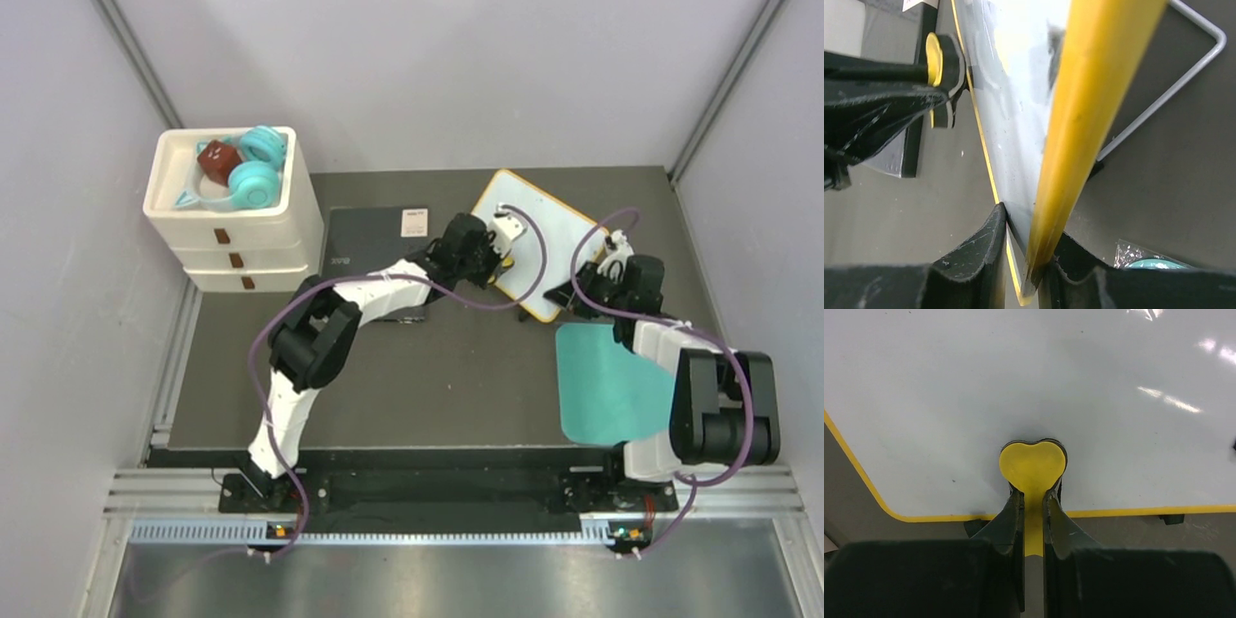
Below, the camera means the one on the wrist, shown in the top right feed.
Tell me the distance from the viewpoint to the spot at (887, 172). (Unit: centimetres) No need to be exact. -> roughly 38 centimetres
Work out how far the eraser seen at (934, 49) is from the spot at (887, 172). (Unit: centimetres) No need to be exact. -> roughly 25 centimetres
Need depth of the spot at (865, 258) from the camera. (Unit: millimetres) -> roughly 456 millimetres
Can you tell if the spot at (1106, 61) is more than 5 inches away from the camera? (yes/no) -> no
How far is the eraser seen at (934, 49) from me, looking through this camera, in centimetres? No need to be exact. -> roughly 19 centimetres
